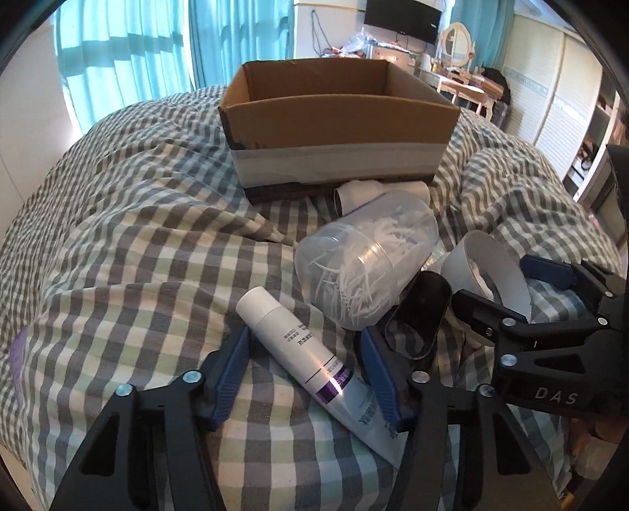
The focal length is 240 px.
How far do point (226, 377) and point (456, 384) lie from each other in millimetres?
150

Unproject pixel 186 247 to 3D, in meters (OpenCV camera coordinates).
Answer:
(-0.072, -0.013, 0.134)

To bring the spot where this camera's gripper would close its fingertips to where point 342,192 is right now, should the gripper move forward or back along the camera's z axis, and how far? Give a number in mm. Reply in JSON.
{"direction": "forward", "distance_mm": 87}

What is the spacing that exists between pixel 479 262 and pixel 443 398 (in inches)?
6.32

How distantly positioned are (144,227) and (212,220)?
47 millimetres

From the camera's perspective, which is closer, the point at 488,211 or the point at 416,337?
the point at 416,337

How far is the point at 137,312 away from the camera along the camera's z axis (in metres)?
0.095

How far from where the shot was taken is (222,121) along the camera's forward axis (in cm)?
15.8

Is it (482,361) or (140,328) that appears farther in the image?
(482,361)

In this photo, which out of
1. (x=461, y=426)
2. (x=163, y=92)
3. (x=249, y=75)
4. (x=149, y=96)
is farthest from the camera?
(x=163, y=92)

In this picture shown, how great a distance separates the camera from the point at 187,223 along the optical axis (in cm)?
14.3

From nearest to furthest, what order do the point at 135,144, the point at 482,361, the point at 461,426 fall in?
the point at 461,426
the point at 482,361
the point at 135,144

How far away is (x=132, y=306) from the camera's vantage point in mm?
96

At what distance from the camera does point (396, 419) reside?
0.062m

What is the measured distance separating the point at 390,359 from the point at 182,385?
7.8 centimetres

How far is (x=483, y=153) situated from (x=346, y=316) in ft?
1.147

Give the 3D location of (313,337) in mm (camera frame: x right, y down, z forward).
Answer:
(3, 30, 106)

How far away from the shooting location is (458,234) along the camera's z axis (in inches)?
8.43

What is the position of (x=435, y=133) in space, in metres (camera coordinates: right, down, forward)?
(0.126, -0.132, 0.183)

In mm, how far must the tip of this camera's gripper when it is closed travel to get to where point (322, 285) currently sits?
28

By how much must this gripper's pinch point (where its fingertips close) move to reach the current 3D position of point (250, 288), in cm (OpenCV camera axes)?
(-3.1, -2.4, 0.2)

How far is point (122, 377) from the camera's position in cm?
7.4

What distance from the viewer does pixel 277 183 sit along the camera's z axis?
0.717 feet

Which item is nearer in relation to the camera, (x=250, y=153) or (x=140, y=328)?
(x=140, y=328)

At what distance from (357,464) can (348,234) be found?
0.115 metres

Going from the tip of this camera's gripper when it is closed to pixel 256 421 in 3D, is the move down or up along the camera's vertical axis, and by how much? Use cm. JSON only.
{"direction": "down", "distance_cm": 2.7}

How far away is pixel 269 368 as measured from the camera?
0.104 m
